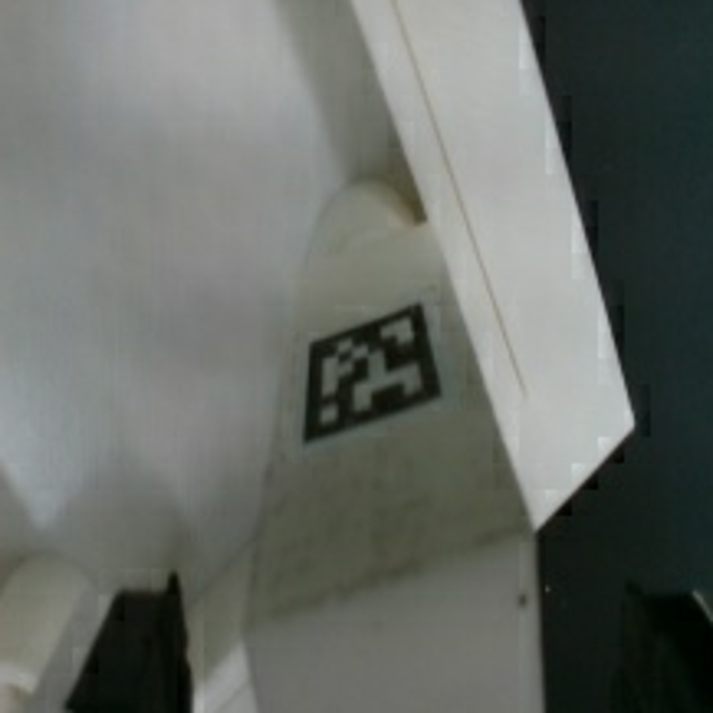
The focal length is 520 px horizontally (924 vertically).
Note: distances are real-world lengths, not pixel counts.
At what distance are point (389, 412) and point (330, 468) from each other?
0.033 feet

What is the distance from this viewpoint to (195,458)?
0.15 m

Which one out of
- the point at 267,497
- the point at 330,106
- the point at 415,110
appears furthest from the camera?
the point at 330,106

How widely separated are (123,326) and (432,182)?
0.291ft

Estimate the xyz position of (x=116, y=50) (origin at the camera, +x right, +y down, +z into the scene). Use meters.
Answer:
(-0.058, -0.042, 0.128)

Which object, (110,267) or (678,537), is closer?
(110,267)

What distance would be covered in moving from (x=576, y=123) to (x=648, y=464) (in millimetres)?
69

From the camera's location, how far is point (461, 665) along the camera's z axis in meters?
0.06

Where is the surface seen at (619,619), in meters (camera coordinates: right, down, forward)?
(0.090, 0.051, 0.177)

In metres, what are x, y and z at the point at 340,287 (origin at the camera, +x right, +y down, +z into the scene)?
(-0.003, -0.008, 0.107)

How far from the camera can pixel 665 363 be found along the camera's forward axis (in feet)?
0.51

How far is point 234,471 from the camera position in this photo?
0.514 ft

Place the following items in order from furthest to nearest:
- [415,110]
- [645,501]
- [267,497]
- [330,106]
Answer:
[645,501] > [330,106] > [415,110] > [267,497]

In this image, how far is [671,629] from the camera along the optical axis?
7.4 centimetres

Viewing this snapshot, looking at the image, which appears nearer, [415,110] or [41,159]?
[415,110]

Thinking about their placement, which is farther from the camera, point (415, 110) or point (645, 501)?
point (645, 501)

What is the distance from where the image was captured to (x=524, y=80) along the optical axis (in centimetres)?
10.6

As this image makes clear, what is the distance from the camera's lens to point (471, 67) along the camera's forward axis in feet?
0.35

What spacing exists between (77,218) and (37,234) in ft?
0.04

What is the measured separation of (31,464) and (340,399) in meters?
0.12

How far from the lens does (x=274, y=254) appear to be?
14.1cm

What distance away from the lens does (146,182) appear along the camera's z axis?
13.6 cm
